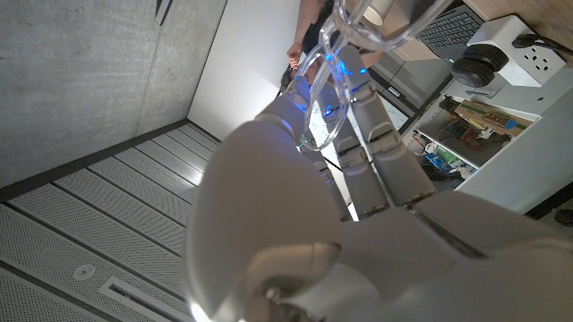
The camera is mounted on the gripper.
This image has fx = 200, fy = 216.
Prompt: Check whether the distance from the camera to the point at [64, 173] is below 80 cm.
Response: no

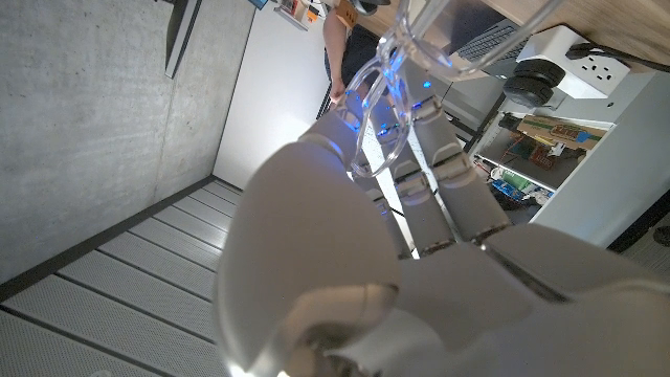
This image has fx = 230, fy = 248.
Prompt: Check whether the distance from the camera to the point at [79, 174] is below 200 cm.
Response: yes

